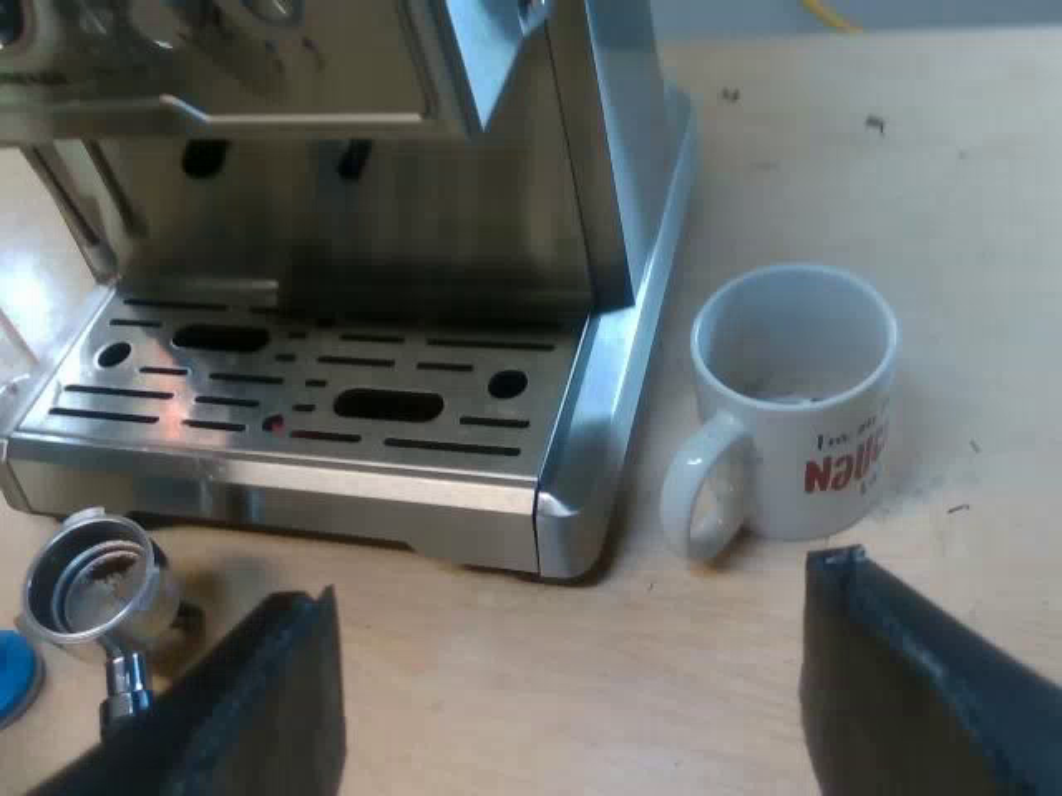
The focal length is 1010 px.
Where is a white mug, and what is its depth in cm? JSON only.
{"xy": [794, 344], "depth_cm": 46.7}
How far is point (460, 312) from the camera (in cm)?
51.4
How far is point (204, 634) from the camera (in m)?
0.49
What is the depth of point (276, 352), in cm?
52.1
